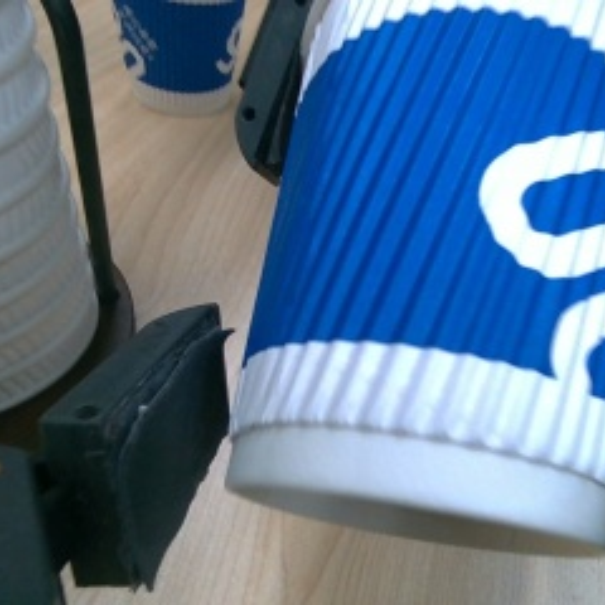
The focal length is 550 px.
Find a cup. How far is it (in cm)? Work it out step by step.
Location: (180, 31)
Opposite edges: (124, 57), (235, 57)
Size in pixels = 235 − 124 = 111 px
Actual size ≈ 5.9 cm
Distance from the camera = focal length × actual size ÷ size in pixels = 550 × 5.9 ÷ 111 = 29.2 cm
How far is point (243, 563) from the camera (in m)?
0.169
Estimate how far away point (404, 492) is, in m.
0.062
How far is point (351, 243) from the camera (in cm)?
7.1
